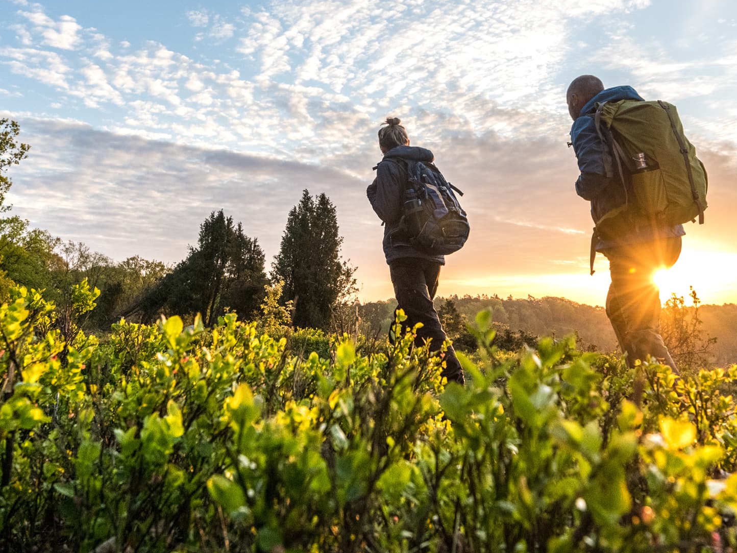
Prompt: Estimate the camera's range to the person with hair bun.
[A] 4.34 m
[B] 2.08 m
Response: A

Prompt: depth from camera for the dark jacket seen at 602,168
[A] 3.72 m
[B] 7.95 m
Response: A

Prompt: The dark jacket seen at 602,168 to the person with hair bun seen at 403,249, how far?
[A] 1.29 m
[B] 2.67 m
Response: A

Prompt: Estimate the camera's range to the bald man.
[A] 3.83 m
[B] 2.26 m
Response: A

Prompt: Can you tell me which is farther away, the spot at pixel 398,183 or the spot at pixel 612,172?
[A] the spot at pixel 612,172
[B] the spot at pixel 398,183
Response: B

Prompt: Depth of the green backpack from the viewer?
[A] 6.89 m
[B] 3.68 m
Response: B

